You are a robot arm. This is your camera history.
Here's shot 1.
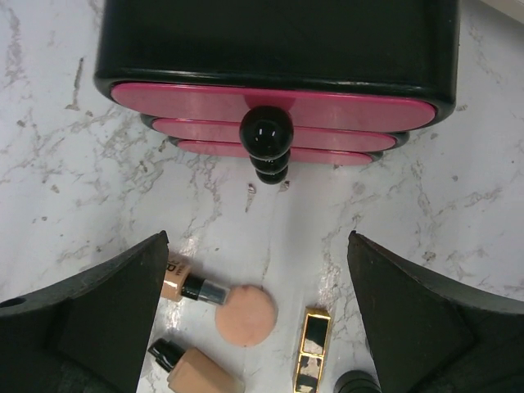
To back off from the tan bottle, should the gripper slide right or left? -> Right.
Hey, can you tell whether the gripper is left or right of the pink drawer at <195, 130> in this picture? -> Right.
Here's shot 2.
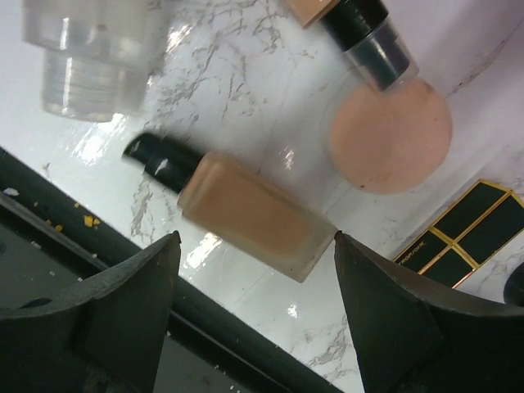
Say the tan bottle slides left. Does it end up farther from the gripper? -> Yes.
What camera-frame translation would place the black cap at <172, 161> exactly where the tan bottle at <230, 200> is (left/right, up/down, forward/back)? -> Right: 2.8 cm, down: 1.8 cm and back: 0.8 cm.
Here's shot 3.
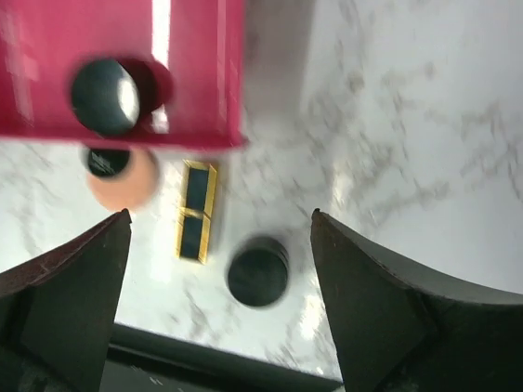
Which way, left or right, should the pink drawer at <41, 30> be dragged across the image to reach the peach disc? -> Right.
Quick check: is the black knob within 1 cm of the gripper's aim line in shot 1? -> No.
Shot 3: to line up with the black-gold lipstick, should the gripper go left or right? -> Left.
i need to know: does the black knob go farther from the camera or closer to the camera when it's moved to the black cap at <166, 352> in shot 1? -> Farther.
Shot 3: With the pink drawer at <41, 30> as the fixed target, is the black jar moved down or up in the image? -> Up.
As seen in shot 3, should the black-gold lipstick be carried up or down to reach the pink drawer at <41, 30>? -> Up.
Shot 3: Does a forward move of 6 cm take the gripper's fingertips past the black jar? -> Yes.
